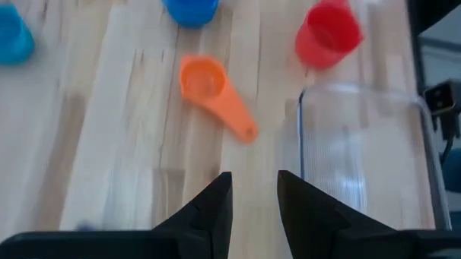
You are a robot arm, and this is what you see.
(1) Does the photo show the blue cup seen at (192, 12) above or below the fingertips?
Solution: above
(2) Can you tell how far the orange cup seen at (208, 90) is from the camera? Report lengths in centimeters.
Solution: 33.0
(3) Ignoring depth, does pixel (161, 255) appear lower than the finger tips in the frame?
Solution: yes
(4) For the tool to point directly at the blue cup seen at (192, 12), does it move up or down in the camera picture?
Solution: up
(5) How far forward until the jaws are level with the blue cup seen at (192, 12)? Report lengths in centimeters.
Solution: 26.5
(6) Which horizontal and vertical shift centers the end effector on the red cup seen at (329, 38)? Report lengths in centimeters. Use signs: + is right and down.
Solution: [14.2, -7.4]
